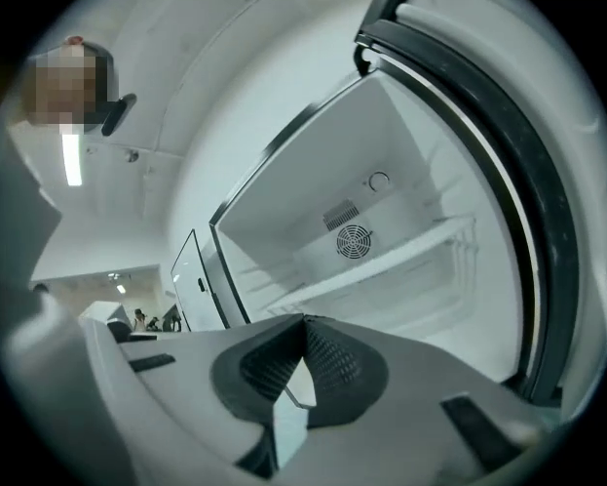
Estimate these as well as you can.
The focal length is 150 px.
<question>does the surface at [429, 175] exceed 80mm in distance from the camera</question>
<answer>yes</answer>
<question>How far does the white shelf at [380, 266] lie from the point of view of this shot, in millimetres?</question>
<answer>170mm</answer>
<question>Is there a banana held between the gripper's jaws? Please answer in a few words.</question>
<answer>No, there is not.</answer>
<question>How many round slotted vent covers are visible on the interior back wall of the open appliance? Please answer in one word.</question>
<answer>One</answer>
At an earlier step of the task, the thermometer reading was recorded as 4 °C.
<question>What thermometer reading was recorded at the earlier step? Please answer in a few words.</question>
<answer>4 °C</answer>
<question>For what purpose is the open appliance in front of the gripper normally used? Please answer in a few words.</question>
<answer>Keeping food and drinks cold</answer>
